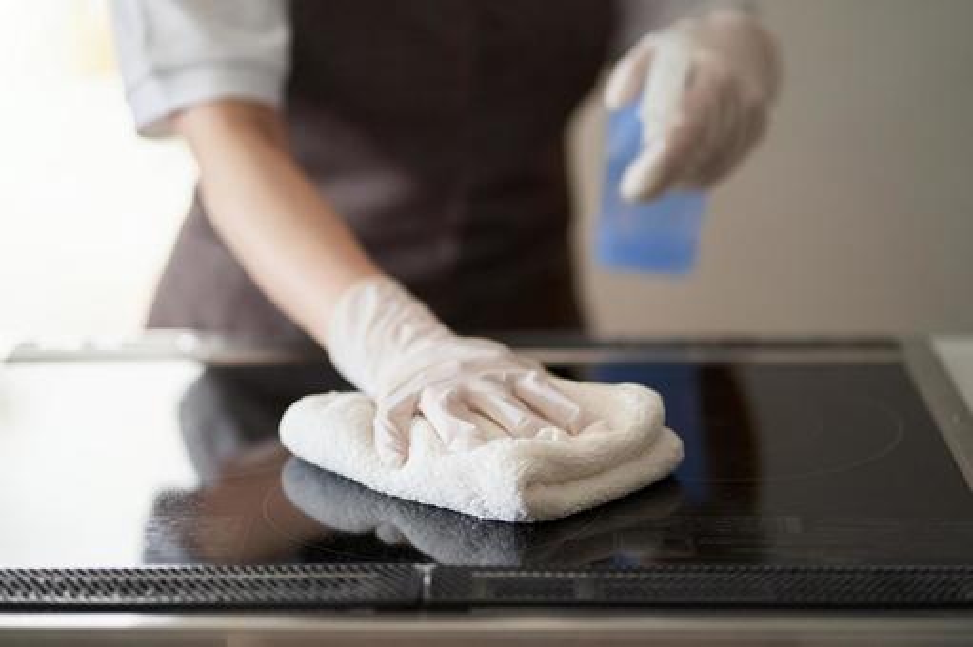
- max dimension of the folded cloth: 24 centimeters
- the white latex glove near 436,373 width estimate: 9 centimeters
- closest to lens, the folded cloth or the blue spray bottle near 646,219: The folded cloth
- the blue spray bottle near 646,219 width: 9 centimeters
